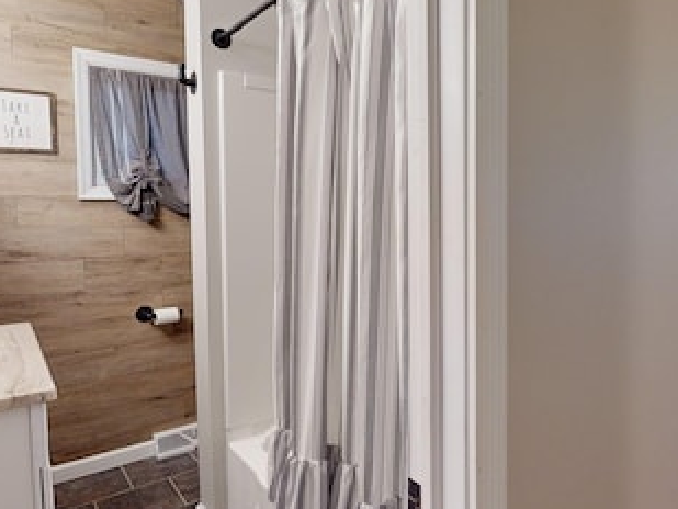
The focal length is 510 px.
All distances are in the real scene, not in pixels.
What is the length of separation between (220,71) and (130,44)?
99 centimetres

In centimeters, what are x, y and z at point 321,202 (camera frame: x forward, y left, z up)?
(139, 3, 14)

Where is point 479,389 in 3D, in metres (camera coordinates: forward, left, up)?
(0.65, -0.19, -0.17)

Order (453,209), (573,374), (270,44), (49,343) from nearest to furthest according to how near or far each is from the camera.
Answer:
(453,209), (573,374), (270,44), (49,343)

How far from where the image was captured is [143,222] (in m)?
2.89

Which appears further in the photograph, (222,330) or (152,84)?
(152,84)

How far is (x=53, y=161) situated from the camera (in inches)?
106

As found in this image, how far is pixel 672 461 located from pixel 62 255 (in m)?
2.66

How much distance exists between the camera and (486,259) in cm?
63

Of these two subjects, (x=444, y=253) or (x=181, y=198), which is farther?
(x=181, y=198)

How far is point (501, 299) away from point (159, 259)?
254 cm

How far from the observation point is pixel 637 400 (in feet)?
2.78

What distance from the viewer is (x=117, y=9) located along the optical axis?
2775 millimetres

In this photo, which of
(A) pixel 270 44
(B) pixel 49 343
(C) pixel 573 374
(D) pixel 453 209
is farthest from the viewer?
(B) pixel 49 343

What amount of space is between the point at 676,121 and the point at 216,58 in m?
1.73

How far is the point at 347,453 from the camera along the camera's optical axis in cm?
134

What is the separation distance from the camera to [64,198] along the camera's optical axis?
2.73m

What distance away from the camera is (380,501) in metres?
1.24

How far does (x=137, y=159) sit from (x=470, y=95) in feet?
8.20

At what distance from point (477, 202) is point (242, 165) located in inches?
64.5

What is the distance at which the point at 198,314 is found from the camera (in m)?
2.24

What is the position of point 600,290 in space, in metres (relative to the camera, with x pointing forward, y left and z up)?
(0.77, -0.43, -0.06)

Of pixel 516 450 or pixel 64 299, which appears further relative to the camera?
pixel 64 299
